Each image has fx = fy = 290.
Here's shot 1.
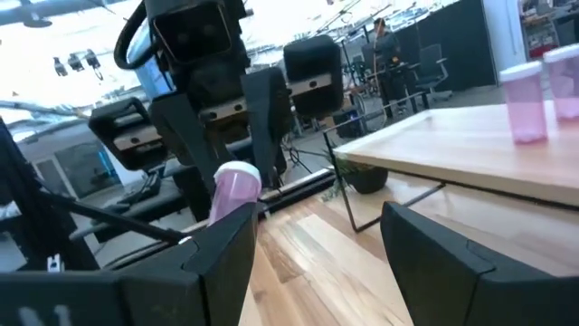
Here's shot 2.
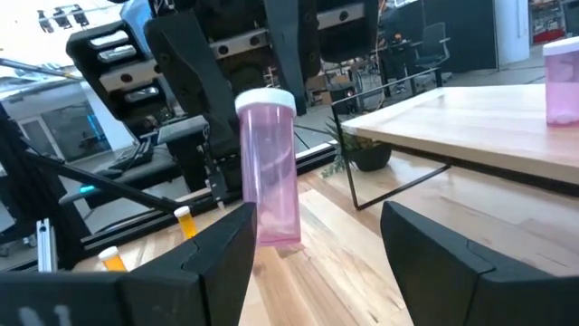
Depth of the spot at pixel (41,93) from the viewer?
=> 3.8 m
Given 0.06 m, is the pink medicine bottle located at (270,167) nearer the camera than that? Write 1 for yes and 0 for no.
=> 0
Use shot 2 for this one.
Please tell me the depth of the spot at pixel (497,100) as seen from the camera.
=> 0.3 m
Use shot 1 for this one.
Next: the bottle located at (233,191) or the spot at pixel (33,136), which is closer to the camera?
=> the bottle located at (233,191)
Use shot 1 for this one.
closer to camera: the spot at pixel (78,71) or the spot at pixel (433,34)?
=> the spot at pixel (78,71)
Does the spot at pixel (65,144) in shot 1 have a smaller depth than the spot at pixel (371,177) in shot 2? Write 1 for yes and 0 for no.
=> 0
